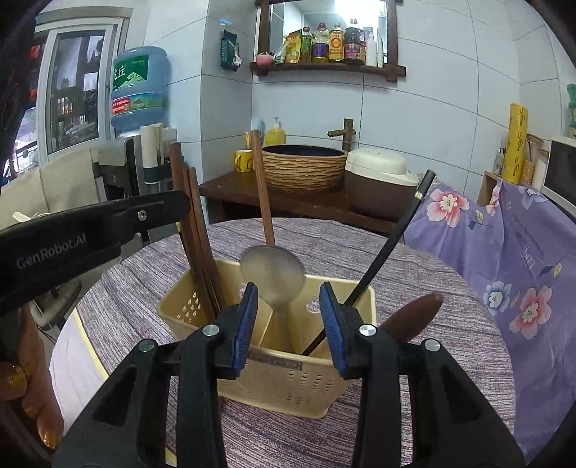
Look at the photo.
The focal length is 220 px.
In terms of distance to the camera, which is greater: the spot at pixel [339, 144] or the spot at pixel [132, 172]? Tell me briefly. the spot at pixel [339, 144]
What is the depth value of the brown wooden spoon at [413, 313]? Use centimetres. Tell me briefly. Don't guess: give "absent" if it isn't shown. Roughly 7.3 cm.
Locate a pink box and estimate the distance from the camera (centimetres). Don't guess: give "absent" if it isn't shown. absent
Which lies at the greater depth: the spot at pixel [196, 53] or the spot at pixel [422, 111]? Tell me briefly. The spot at pixel [422, 111].
